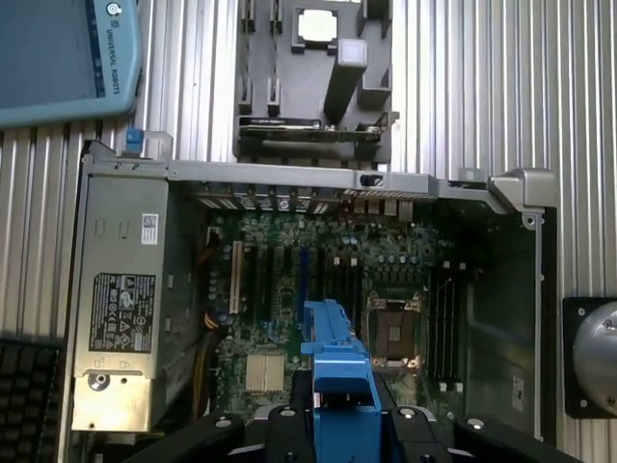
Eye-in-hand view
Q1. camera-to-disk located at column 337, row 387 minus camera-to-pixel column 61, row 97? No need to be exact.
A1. around -342 mm

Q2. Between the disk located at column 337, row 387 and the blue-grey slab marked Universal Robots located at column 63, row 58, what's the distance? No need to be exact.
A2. around 532 mm

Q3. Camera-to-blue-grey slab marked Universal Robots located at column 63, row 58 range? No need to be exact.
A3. around 458 mm

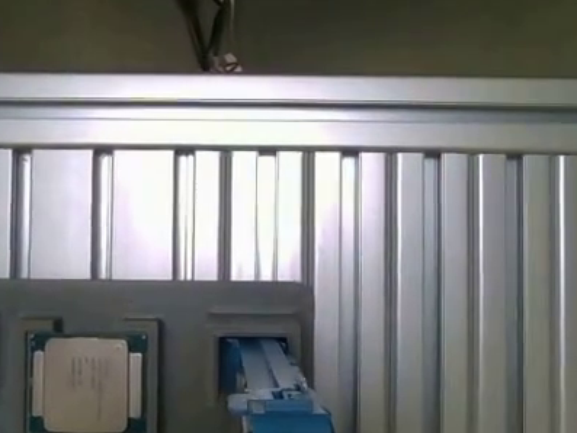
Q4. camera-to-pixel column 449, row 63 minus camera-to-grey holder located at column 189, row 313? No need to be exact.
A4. around 878 mm

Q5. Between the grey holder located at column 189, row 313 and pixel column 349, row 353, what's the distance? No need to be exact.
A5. around 79 mm

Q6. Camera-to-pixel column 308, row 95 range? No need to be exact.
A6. around 282 mm

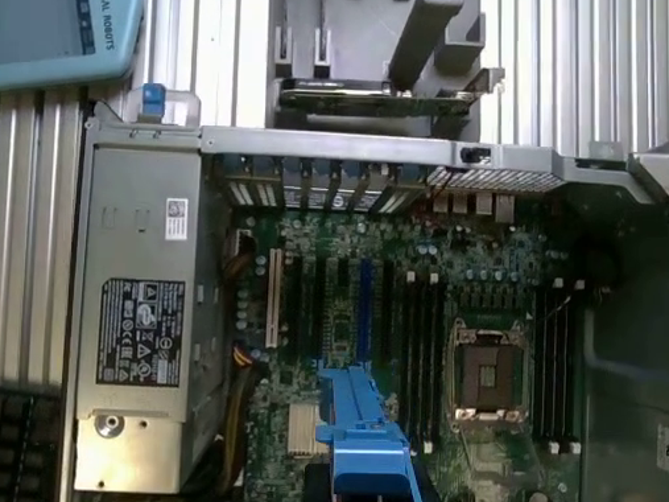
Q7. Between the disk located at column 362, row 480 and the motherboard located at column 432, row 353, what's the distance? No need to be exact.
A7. around 374 mm

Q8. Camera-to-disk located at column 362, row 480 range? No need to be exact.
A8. around 105 mm

